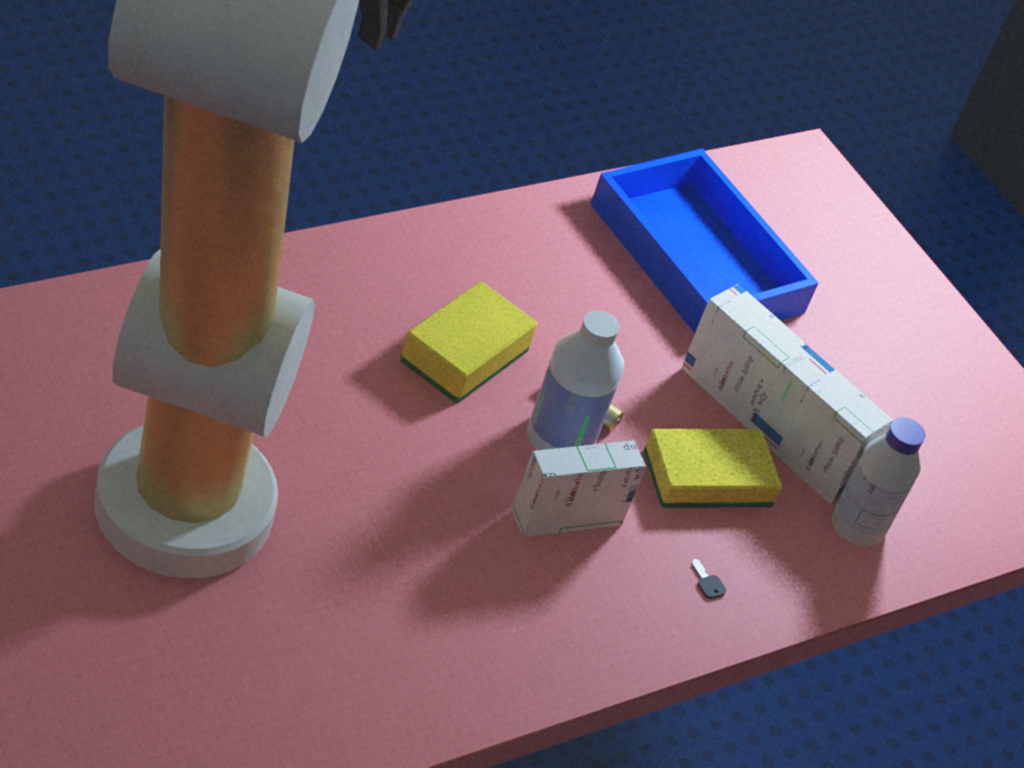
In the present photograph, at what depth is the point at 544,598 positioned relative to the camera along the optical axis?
1718 millimetres

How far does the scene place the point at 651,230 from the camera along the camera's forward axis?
2.00 m

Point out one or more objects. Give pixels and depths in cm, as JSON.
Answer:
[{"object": "sponge", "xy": [468, 342], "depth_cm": 184.5}]

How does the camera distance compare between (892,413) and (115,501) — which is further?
(892,413)

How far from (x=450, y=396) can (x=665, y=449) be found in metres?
0.19

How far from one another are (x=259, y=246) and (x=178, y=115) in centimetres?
13.9

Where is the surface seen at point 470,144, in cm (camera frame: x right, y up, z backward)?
(-6.4, 36.7, -331.6)

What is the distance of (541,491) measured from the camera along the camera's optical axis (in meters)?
1.72

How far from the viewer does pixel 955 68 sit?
3.76 metres

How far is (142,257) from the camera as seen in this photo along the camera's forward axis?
2987mm

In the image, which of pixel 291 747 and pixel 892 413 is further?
pixel 892 413

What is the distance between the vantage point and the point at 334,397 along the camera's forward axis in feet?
5.96

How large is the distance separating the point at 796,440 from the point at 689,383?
0.12 meters

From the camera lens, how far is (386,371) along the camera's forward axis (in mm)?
1851

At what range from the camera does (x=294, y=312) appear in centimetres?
152.8

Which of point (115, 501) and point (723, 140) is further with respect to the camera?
point (723, 140)

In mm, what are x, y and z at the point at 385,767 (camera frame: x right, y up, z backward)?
(-92, -279, -1575)

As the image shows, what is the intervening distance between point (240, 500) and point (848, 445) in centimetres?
51.5
